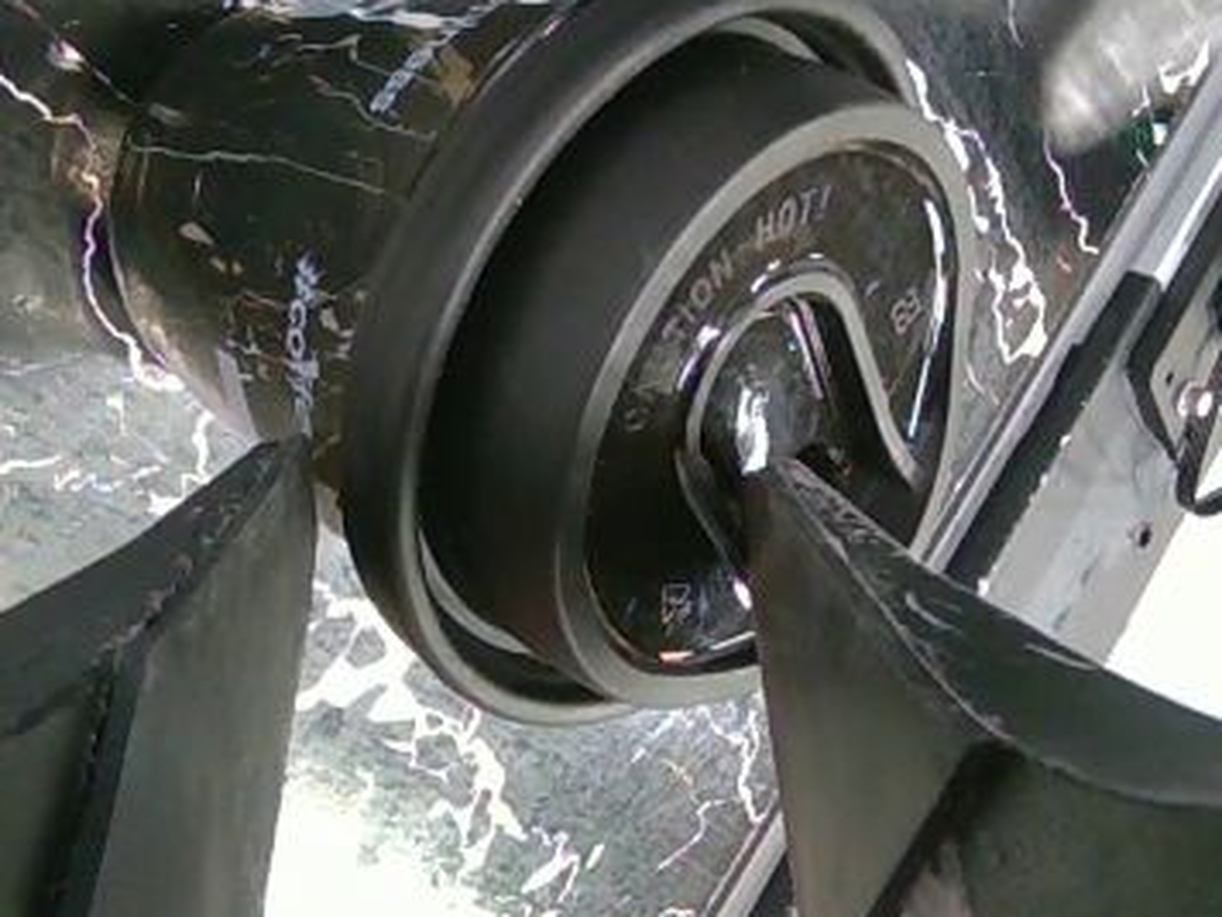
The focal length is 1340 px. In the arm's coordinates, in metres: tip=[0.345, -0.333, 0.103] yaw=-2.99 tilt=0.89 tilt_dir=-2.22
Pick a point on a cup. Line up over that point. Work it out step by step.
Cup: at (276, 262)
Spot straight below the gripper: (536, 481)
Error right in the image ≈ -0.017 m
Error up in the image ≈ 0.023 m
Image right, in the arm's axes = (cos(yaw), sin(yaw)) = (cos(-2.99), sin(-2.99)) = (-0.989, -0.151)
Image up, in the arm's axes = (-sin(yaw), cos(yaw)) = (0.151, -0.989)
Move = error right * image right + error up * image up = -0.017 * (-0.989, -0.151) + 0.023 * (0.151, -0.989) = (0.020, -0.020) m
Goal = tip + move = (0.345, -0.333) + (0.020, -0.020) = (0.365, -0.353) m
Length of the move = sqrt(0.020^2 + (-0.020)^2) = 0.028 m
Lined up already (within 0.02 m)? 0.028 >= 0.02, so no
